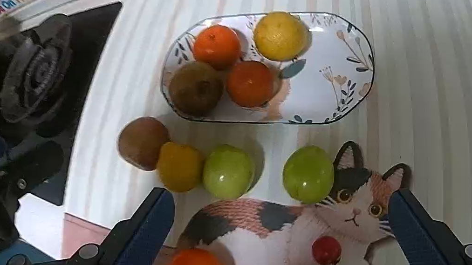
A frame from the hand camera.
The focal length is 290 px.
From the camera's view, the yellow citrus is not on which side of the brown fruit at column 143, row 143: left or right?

left

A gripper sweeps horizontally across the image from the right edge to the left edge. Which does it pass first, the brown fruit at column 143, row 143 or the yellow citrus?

the yellow citrus

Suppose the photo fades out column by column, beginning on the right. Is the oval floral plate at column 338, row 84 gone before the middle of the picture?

yes

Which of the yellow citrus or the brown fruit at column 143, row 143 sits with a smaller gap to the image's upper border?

the yellow citrus

